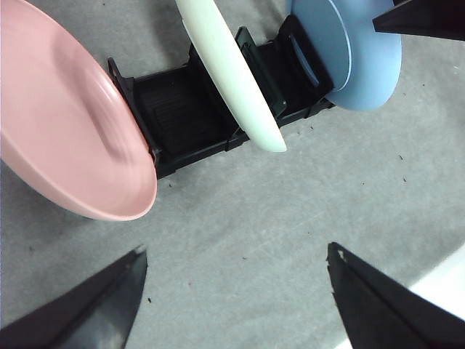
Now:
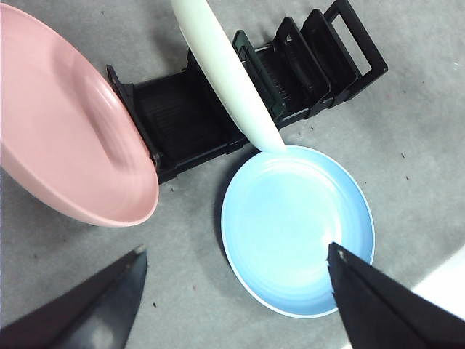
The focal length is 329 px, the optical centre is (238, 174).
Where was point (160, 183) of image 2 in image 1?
[159, 178]
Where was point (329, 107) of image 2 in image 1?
[329, 107]
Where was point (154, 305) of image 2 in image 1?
[149, 300]
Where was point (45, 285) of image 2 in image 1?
[40, 277]
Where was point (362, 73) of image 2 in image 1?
hidden
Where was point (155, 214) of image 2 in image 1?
[152, 209]
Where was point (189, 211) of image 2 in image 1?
[187, 207]
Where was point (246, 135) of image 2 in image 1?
[246, 132]
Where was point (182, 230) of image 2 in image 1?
[179, 226]
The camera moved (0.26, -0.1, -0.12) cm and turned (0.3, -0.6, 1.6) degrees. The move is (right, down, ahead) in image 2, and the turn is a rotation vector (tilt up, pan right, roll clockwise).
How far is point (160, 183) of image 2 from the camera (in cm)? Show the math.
In image 1: (159, 178)
Lens distortion: small
Corrected for the turn = (159, 178) rotated by (-0.3, 0.6, -1.6) degrees = (163, 182)
Disparity in x = 163 - 160 = 3 px, too small to triangulate
Depth by eye ≈ 38.1 cm
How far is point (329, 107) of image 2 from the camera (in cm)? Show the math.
In image 1: (329, 107)
Lens distortion: small
Corrected for the turn = (329, 107) rotated by (-0.3, 0.6, -1.6) degrees = (331, 106)
Disparity in x = 331 - 329 = 2 px, too small to triangulate
Depth by eye ≈ 48.0 cm
